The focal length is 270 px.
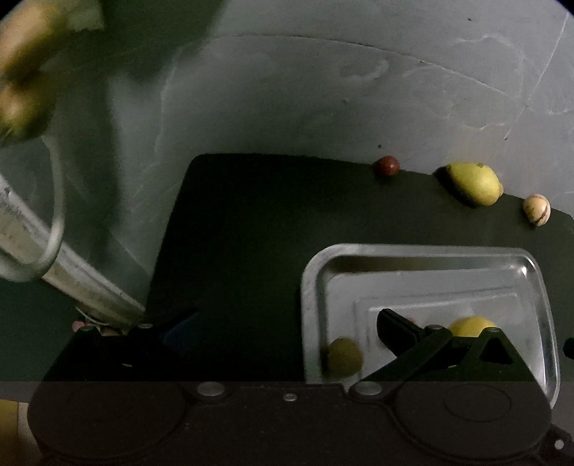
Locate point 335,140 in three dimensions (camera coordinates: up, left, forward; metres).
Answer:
(0.115, -0.049, 0.271)

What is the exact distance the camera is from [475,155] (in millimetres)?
260

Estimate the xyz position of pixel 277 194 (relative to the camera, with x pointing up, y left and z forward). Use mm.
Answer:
(52, 13, 264)

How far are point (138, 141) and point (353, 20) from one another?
263mm

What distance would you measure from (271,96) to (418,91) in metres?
0.142

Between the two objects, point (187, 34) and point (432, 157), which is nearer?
point (187, 34)

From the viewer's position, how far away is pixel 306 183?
10.77 inches

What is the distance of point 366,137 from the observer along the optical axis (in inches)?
10.38

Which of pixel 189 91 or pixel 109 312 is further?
pixel 109 312

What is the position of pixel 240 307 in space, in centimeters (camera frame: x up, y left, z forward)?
(-4.8, 4.0, 20.9)

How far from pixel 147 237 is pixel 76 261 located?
151 millimetres

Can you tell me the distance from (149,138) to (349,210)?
0.793 ft

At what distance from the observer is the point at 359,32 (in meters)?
0.162

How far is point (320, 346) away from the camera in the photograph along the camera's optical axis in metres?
0.185

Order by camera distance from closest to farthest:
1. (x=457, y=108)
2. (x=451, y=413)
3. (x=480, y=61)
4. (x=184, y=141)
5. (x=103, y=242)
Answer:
(x=451, y=413) < (x=480, y=61) < (x=457, y=108) < (x=184, y=141) < (x=103, y=242)

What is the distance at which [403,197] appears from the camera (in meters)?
0.275

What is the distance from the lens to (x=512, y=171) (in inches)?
10.54

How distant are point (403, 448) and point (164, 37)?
0.932ft

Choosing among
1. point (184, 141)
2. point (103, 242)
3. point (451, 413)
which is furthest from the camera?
point (103, 242)

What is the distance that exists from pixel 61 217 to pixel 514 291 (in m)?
0.543

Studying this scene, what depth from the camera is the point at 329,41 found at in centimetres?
17.3

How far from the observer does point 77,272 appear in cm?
37.0
